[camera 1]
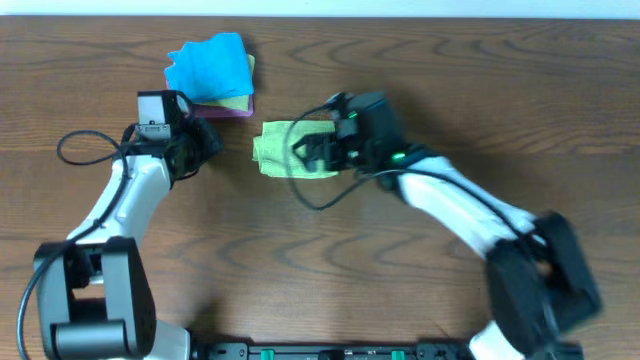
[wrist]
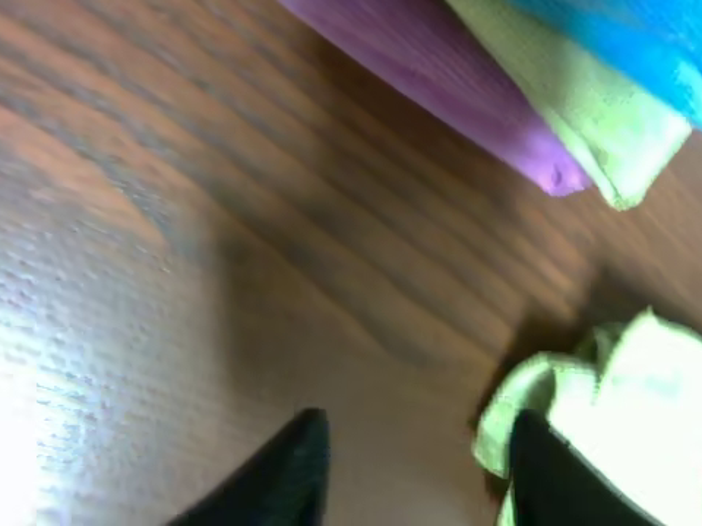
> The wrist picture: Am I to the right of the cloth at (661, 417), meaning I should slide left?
nope
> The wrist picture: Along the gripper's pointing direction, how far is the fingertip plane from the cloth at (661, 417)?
73 millimeters
